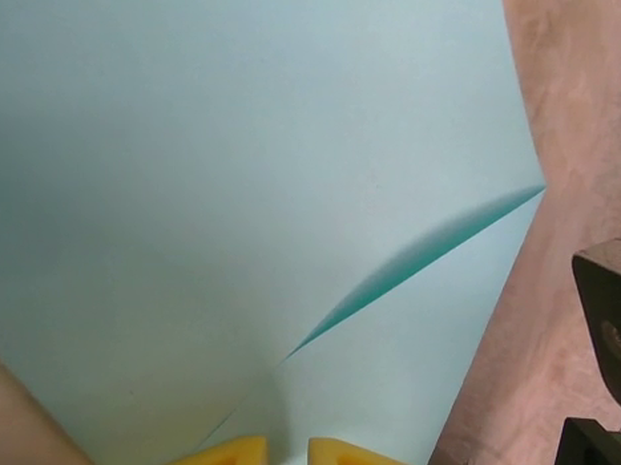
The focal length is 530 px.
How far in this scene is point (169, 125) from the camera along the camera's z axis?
0.065 metres

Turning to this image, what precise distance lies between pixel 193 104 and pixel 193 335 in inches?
1.27

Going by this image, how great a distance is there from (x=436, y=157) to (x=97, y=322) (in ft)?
0.260

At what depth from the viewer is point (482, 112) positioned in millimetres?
126

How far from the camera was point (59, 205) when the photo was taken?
0.056 metres

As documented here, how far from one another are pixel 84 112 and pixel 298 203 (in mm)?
38

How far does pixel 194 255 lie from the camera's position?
2.84 inches

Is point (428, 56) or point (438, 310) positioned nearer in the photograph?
point (428, 56)

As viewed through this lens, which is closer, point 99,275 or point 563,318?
point 99,275

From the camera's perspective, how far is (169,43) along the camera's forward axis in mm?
63

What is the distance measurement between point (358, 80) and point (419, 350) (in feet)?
0.226

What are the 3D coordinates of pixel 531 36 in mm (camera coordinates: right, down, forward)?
(56, -49, 138)

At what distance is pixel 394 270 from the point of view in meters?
0.111

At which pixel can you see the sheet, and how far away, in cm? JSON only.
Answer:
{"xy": [198, 186], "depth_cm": 7.0}

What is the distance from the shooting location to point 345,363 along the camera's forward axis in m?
0.105

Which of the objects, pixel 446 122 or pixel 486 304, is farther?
pixel 486 304

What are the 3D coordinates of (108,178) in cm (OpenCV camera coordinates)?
(-2.3, -0.6, 6.0)

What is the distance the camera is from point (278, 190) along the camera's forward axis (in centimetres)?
8.2
